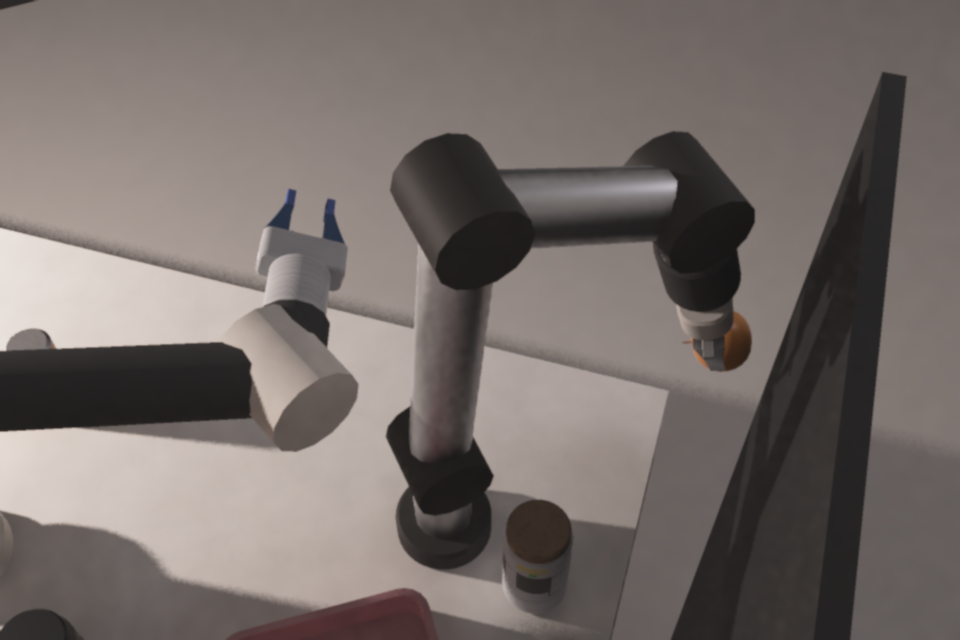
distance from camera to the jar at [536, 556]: 104.8 cm.
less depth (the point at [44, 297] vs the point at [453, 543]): The point at [453, 543].
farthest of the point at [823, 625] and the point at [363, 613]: The point at [363, 613].
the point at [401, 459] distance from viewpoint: 107.4 cm.
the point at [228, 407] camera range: 101.7 cm.
